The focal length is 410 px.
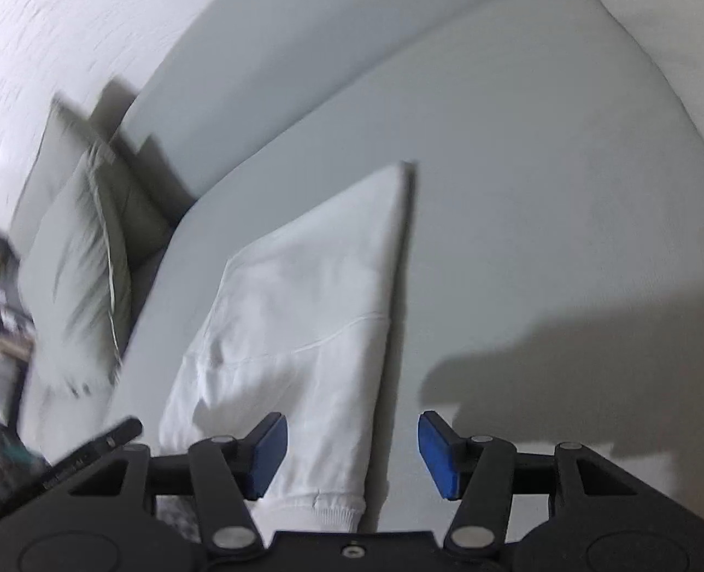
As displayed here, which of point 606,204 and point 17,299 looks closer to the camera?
point 606,204

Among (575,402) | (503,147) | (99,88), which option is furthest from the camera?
(99,88)

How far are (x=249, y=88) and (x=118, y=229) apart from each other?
0.384 meters

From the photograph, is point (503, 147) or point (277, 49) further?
point (277, 49)

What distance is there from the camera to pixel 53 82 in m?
0.716

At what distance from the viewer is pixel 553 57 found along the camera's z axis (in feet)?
0.851

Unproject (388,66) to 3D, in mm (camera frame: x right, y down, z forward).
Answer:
(43, -264, 439)

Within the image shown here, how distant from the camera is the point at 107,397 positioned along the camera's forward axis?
644 mm

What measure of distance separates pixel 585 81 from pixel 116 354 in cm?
79.3

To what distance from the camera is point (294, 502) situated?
195 millimetres

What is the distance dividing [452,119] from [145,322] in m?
0.571

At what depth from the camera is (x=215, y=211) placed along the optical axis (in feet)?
2.006

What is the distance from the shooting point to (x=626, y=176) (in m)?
0.167

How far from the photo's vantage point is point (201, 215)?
66.2cm

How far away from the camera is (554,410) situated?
13.8 cm

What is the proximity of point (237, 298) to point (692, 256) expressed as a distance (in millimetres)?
369

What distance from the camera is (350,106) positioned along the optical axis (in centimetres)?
45.1

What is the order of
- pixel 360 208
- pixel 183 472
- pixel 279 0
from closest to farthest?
pixel 183 472 → pixel 360 208 → pixel 279 0

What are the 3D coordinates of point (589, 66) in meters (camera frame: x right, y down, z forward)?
(0.169, -0.164, 0.230)

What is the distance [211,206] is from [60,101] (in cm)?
50.3

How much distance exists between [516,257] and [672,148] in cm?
11.0

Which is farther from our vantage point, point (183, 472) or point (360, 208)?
point (360, 208)

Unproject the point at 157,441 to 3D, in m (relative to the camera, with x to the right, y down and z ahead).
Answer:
(-0.223, 0.172, 0.403)
